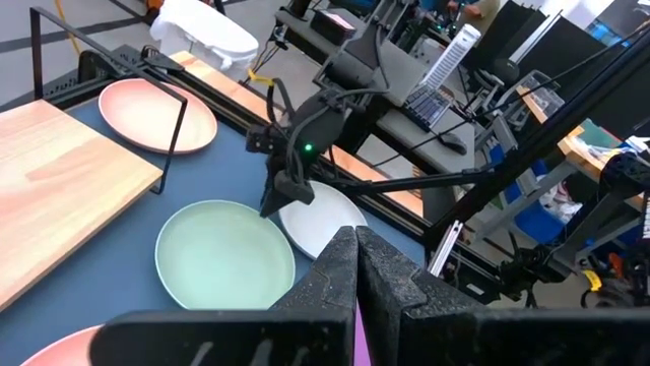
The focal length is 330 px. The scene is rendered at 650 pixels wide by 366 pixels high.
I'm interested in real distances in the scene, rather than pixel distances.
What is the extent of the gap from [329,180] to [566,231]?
1.776ft

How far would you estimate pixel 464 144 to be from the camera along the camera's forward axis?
1155 mm

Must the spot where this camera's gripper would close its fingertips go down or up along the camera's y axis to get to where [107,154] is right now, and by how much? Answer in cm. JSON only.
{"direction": "up", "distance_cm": 6.4}

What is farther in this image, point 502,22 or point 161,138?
point 502,22

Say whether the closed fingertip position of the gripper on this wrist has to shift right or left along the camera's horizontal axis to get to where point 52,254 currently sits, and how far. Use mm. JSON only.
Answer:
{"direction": "left", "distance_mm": 299}

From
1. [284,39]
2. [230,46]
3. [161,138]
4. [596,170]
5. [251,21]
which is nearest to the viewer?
[161,138]

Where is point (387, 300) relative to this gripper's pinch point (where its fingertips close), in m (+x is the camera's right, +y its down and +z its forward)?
(0.002, 0.005, -0.041)

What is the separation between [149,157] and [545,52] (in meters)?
5.04

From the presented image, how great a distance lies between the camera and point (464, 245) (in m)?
0.85

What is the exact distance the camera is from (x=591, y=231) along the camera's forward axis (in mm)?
696

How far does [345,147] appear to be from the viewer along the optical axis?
1.02 metres

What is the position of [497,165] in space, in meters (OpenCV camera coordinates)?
(0.342, -0.041, 0.660)

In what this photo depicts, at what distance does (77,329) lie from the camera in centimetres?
34.1

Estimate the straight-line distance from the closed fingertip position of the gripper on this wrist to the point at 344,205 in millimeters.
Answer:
589

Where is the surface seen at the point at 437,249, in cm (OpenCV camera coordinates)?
(25.7, 14.9, 77.0)

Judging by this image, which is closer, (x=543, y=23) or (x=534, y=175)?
(x=534, y=175)

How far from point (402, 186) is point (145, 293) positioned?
1.701ft

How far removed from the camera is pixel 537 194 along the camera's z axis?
217.4 cm

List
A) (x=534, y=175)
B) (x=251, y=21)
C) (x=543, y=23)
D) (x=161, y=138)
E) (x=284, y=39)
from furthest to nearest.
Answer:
1. (x=543, y=23)
2. (x=251, y=21)
3. (x=534, y=175)
4. (x=284, y=39)
5. (x=161, y=138)

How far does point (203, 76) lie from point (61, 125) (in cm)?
37.2

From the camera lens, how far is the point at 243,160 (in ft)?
2.16

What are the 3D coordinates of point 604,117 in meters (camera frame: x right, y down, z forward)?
(2.275, -0.560, 2.669)

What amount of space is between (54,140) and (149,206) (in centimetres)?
14.4

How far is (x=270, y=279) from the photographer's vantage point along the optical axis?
49.5 cm

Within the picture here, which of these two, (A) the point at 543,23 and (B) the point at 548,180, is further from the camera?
(A) the point at 543,23

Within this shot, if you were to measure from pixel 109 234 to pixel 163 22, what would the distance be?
4.390 ft

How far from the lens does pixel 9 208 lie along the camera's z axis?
351mm
